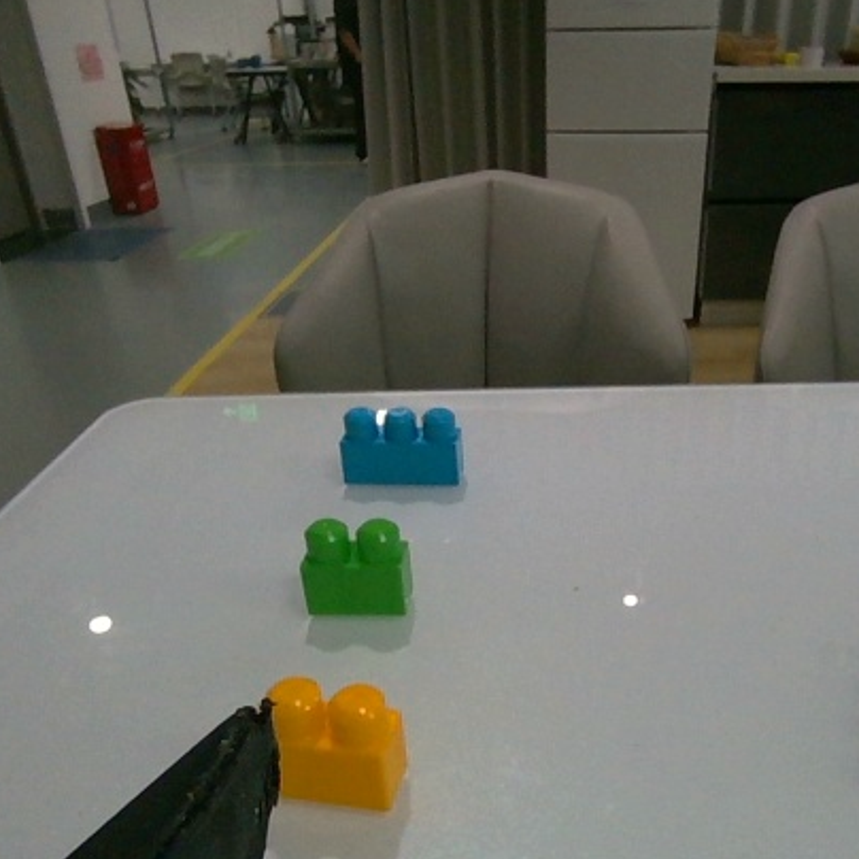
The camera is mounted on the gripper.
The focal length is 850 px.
Input: Work out how far the gripper fingertips are from the yellow block @ (337, 743). In meters, please. Return JSON.
Output: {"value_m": 0.319}
